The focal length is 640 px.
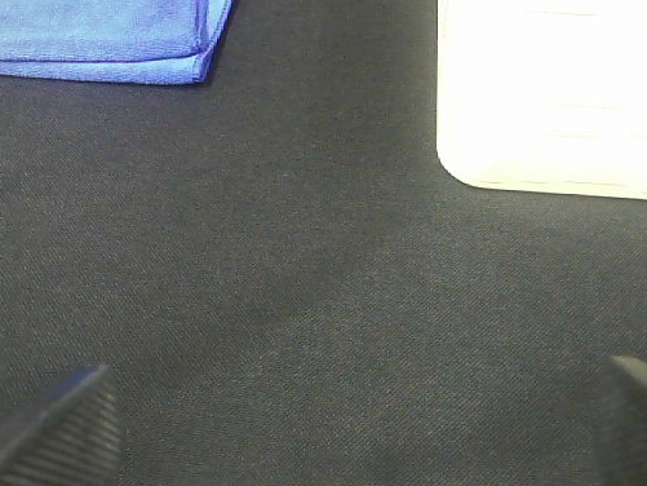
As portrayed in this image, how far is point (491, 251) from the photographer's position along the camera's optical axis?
38.6 centimetres

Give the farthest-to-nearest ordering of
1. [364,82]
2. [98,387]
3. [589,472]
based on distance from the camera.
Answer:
[364,82] > [589,472] > [98,387]

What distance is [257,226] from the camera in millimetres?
400

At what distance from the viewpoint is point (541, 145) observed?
0.36 metres

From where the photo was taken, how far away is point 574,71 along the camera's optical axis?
0.999 ft

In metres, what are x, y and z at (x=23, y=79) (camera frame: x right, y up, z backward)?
(-0.212, 0.116, -0.473)

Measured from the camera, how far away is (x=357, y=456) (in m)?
0.32

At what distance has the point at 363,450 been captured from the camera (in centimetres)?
32.5

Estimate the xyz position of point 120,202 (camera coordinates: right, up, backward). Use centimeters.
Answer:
(-12.7, 2.6, -41.3)

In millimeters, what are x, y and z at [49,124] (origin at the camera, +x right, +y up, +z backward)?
(-185, 80, -449)

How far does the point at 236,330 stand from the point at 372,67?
225 millimetres

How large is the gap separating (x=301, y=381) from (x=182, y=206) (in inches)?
5.49

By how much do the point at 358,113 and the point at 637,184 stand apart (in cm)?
18.6

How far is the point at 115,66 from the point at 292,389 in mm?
271

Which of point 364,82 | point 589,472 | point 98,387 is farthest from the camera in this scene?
point 364,82

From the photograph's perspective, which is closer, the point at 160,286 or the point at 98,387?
the point at 98,387

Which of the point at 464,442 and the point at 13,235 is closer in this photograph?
the point at 464,442

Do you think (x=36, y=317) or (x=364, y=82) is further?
(x=364, y=82)

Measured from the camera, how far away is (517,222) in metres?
0.40

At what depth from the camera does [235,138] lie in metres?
0.44

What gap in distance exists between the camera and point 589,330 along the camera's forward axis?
356 mm

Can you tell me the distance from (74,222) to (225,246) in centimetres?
9.5

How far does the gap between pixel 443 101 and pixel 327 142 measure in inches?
3.21
